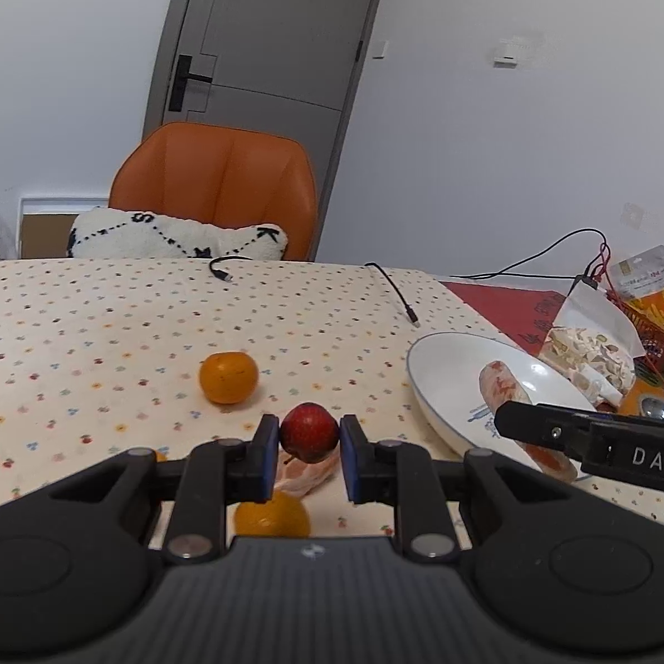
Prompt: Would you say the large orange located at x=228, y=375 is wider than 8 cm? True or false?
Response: false

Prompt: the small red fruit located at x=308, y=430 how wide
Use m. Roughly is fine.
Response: 0.02

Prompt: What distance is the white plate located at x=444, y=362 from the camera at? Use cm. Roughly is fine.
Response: 39

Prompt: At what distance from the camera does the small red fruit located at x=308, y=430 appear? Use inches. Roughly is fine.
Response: 6

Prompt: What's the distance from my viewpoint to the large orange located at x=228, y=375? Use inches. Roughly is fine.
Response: 11

